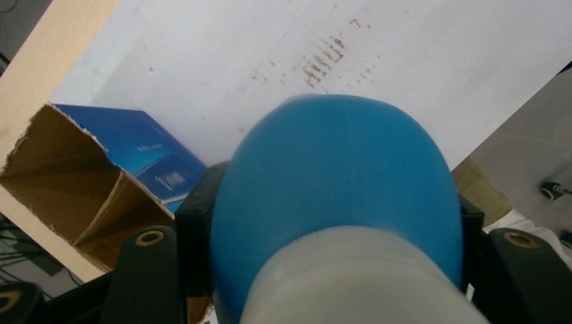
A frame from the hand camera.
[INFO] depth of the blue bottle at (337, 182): 6.9 centimeters
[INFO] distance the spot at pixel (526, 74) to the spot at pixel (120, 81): 56.5 centimeters
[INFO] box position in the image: (87, 182)
